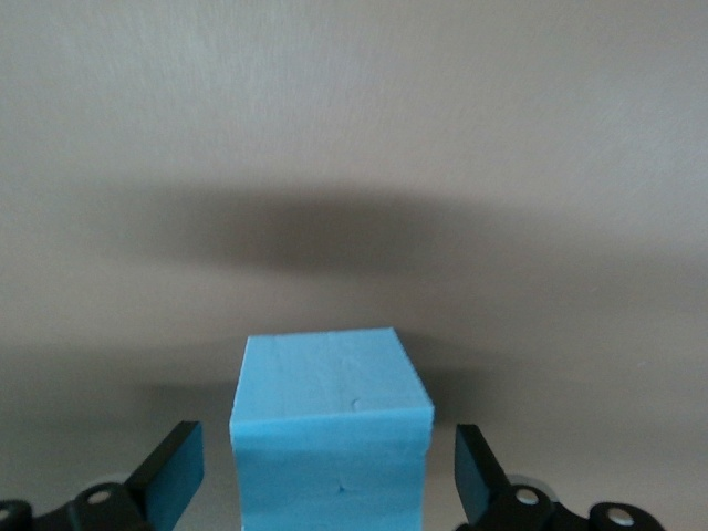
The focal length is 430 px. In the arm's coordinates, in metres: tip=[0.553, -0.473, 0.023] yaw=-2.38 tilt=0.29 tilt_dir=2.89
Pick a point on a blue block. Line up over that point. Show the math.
Blue block: pixel (330, 426)
Going straight down, the gripper lands at: (330, 432)
Gap right in the image ≈ -0.001 m
Gap up in the image ≈ 0.029 m
Image right, in the arm's axes = (cos(yaw), sin(yaw)) = (cos(-2.38), sin(-2.38)) = (-0.724, -0.690)
Image up, in the arm's axes = (-sin(yaw), cos(yaw)) = (0.690, -0.724)
Move = gap right × image right + gap up × image up = -0.001 × (-0.724, -0.690) + 0.029 × (0.690, -0.724) = (0.021, -0.020) m
Goal = tip + move = (0.553, -0.473) + (0.021, -0.020) = (0.574, -0.493) m
Length of the move = √(0.021² + (-0.020)²) = 0.029 m
Lined up to begin with (within 0.02 m)? 0.029 ≥ 0.02, so no
